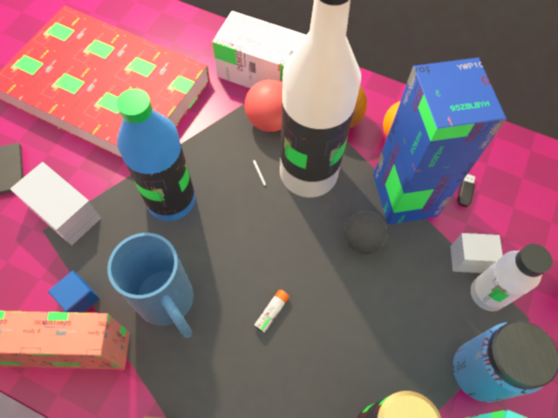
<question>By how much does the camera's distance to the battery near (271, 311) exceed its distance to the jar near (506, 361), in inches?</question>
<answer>4.4 inches</answer>
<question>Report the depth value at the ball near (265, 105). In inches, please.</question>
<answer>24.8 inches</answer>
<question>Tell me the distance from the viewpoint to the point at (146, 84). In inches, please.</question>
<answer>26.6 inches</answer>
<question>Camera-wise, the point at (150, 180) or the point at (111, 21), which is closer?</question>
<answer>The point at (150, 180)</answer>
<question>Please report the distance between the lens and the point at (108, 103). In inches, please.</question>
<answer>26.0 inches</answer>
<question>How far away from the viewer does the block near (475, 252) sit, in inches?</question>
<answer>22.3 inches</answer>
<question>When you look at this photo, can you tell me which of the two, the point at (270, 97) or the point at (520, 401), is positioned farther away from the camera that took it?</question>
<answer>The point at (270, 97)</answer>
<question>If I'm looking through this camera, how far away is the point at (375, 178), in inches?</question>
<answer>25.5 inches</answer>
